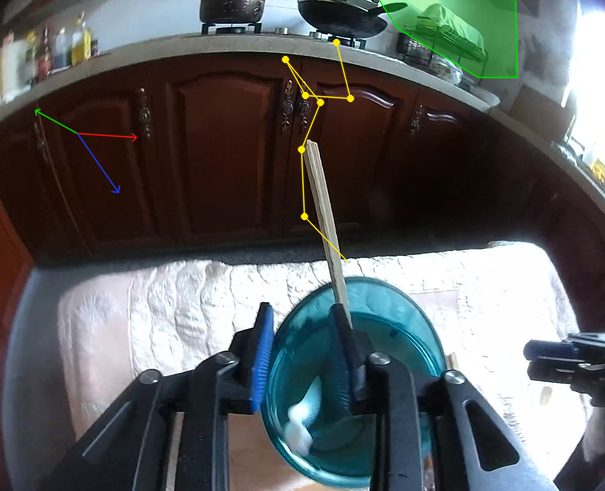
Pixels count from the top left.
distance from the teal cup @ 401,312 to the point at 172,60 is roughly 0.696m
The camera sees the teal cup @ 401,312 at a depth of 0.153m.
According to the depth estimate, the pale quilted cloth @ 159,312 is 0.206m from the camera.
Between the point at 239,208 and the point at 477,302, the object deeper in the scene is the point at 239,208.
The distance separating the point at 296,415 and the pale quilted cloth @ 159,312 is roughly 0.163m.
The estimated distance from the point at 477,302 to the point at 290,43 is 0.674m.
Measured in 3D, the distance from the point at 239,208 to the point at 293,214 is 0.200m.
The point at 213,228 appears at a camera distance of 0.870m.
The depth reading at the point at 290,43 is 0.480m.
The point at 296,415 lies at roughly 0.114m from the camera.
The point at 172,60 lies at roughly 0.440m from the camera.
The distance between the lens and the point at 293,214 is 0.921m.
